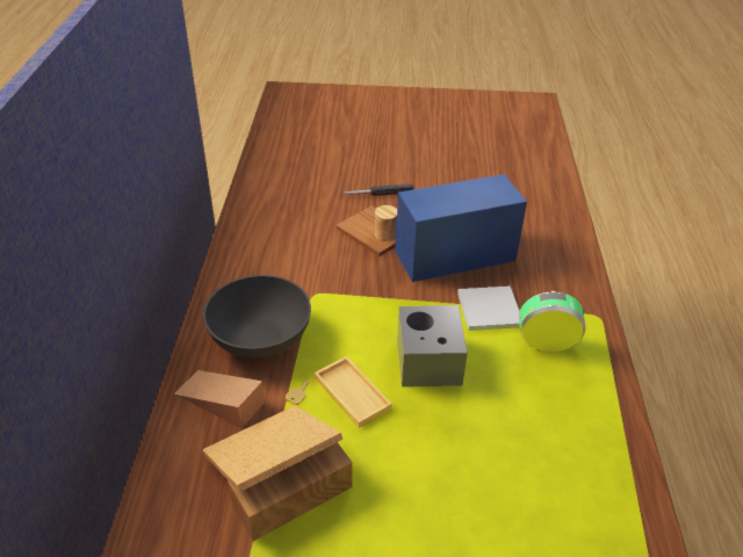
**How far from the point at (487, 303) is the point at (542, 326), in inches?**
~4.5 inches

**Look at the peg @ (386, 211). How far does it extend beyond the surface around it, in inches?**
~1.8 inches

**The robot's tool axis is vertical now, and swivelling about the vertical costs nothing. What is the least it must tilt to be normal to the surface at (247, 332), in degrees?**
~1 deg

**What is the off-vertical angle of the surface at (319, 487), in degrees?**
~0 deg

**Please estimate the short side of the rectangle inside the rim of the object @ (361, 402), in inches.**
~1.7 inches

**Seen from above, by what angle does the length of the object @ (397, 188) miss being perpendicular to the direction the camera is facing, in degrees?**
~9 deg

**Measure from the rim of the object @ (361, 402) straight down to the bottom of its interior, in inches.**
~0.3 inches

